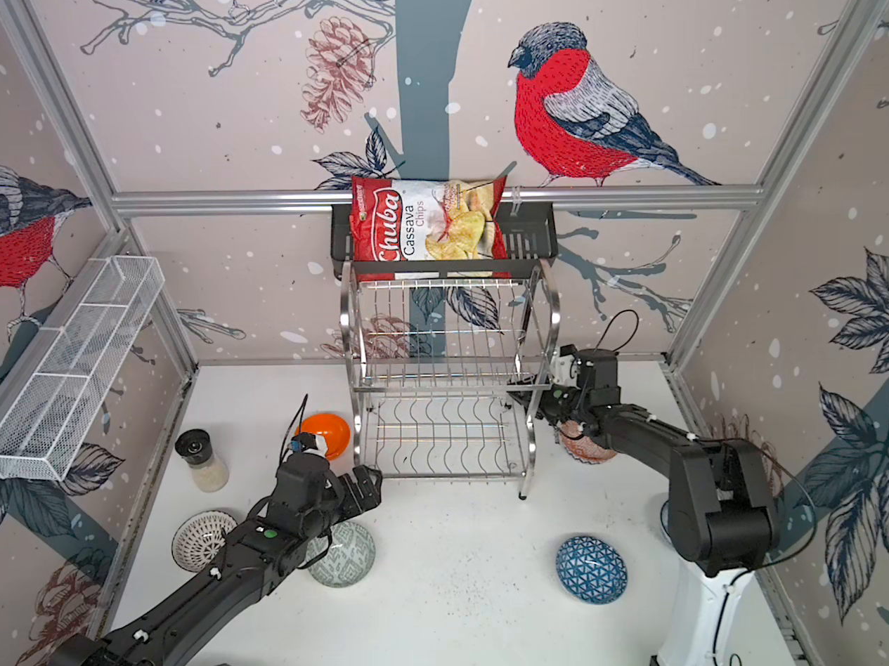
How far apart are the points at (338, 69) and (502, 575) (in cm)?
89.4
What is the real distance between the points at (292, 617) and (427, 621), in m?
0.23
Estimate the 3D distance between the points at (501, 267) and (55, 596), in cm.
92.9
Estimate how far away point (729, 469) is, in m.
0.60
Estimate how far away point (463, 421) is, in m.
1.06
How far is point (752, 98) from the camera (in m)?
0.86
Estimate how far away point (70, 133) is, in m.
0.85
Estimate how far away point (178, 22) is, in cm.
77.4
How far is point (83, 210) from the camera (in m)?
0.92
